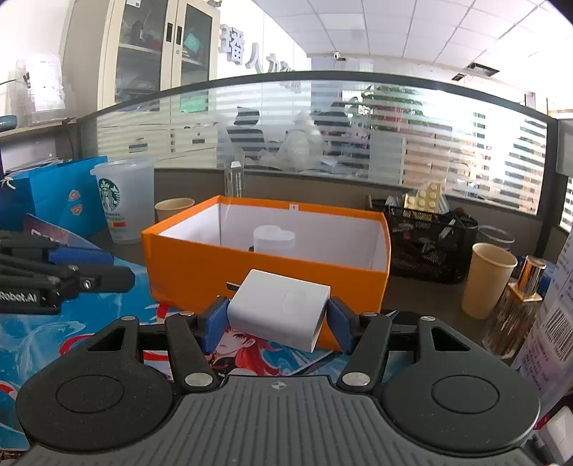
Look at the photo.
depth from camera for pixel x=418, y=66
Use meters. Round it. -> 3.6 metres
What distance is there between pixel x=450, y=48 and pixel x=405, y=25 in meters? Round it. -> 0.9 metres
Judging from the image, how far is pixel x=400, y=76 from pixel x=371, y=57 in meters? Round it. -> 4.7 metres
More than 0.9 metres between the camera and pixel x=405, y=25? Yes or no? -> yes
Identify whichever of pixel x=229, y=267 and pixel x=371, y=57 lies farther from the camera. -> pixel x=371, y=57
Tell me which of pixel x=450, y=48 and pixel x=400, y=76 sits nearer to the lens. -> pixel x=400, y=76
Estimate depth: pixel x=95, y=151. Use meters. Round it. -> 0.8 metres
